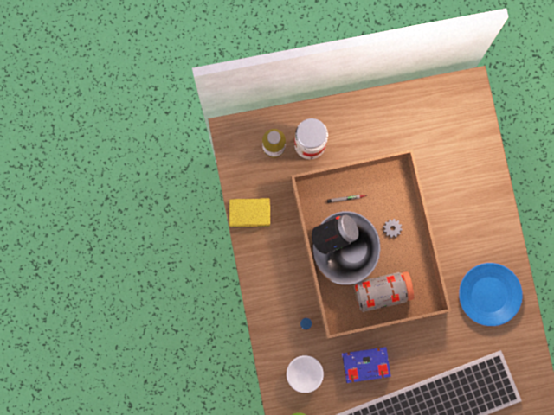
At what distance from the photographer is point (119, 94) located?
4054 millimetres

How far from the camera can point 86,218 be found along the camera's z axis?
4.00 meters

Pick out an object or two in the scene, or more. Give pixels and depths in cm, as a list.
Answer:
- gear (395,226): 316.4 cm
- bottle (273,143): 308.4 cm

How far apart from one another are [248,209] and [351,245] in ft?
0.88

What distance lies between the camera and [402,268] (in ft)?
10.37

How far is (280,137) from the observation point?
3.09 metres

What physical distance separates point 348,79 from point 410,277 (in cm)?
52.0

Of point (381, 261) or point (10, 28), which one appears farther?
point (10, 28)

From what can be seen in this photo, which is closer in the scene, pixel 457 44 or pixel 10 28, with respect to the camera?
pixel 457 44

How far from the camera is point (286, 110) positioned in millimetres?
3218

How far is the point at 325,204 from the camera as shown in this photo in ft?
10.44

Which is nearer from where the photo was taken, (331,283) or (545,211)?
(331,283)

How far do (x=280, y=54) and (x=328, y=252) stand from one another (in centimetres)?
49.8

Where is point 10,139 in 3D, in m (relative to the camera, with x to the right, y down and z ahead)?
(-0.826, -0.211, 4.033)

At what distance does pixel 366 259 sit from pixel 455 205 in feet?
0.87

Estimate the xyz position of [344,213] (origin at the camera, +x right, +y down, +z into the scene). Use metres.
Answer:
(0.161, 0.016, 3.121)

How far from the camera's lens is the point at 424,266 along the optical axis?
3.16 meters

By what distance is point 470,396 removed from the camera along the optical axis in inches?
122.29
